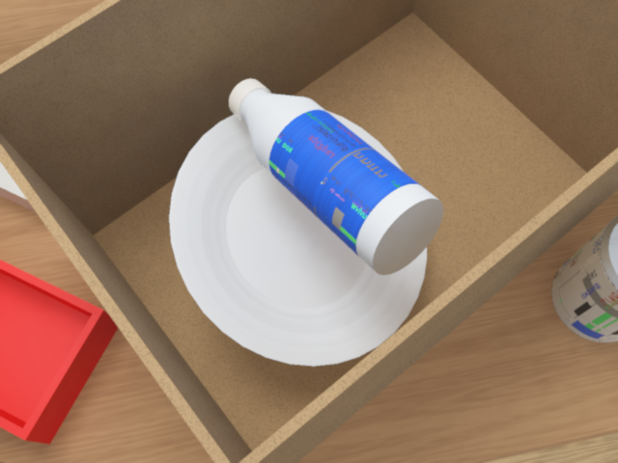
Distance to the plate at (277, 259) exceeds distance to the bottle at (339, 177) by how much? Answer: 95mm.
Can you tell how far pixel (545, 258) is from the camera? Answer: 554mm.
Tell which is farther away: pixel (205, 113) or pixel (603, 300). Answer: Pixel (205, 113).
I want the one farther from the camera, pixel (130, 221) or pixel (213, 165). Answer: Pixel (130, 221).
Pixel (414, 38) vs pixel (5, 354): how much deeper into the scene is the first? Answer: 104mm.
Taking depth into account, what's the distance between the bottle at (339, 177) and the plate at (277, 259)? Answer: 117mm.
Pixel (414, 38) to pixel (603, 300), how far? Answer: 311mm.
